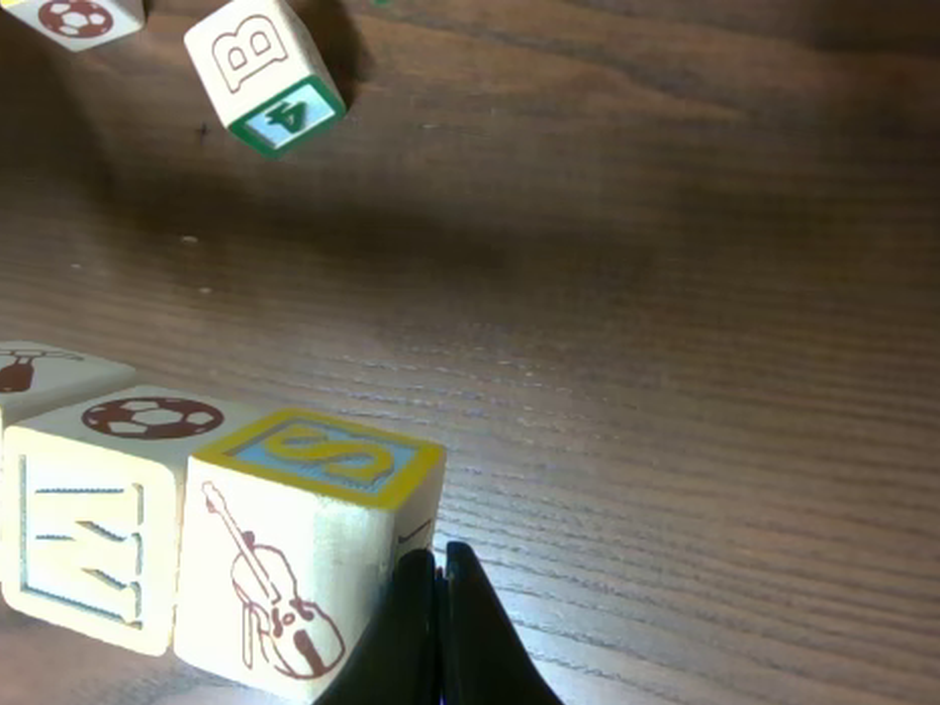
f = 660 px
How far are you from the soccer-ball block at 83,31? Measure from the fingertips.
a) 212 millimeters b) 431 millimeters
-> a
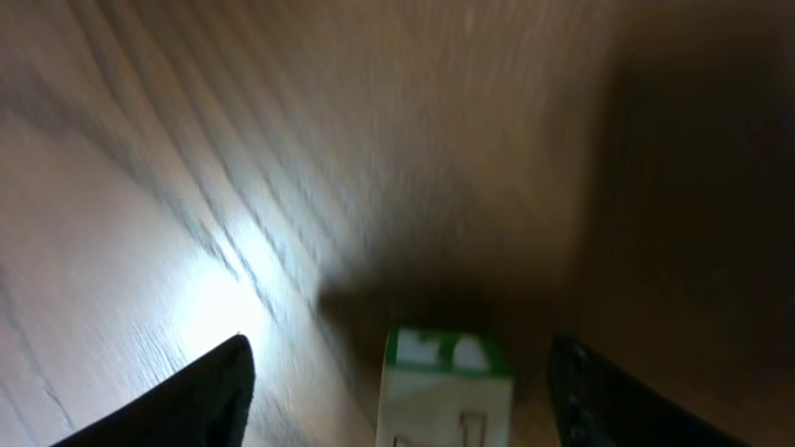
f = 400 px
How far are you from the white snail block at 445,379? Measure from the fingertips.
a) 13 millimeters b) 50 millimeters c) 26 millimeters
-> a
